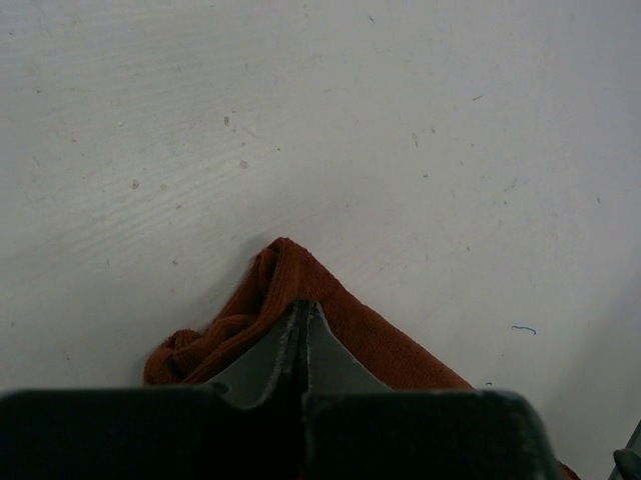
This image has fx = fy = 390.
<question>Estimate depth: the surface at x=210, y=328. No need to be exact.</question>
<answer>Around 140 millimeters</answer>
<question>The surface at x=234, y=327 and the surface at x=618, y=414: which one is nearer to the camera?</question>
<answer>The surface at x=234, y=327</answer>
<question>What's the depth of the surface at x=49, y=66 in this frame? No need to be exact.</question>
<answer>Around 129 millimeters</answer>
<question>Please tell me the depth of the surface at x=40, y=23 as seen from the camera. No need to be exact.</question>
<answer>Around 129 millimeters</answer>
